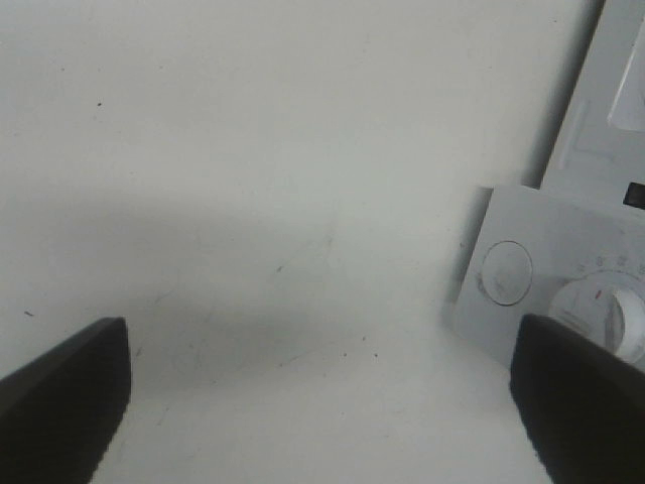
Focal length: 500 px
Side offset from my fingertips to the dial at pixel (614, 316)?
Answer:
121 mm to the right
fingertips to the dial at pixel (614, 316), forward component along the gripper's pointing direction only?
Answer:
77 mm
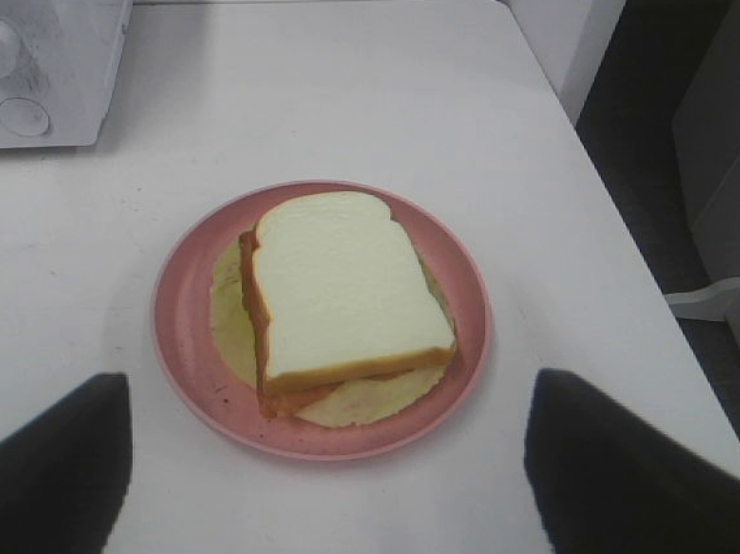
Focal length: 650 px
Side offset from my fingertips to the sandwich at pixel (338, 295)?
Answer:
9 mm to the right
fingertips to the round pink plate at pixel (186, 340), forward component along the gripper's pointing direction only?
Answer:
252 mm
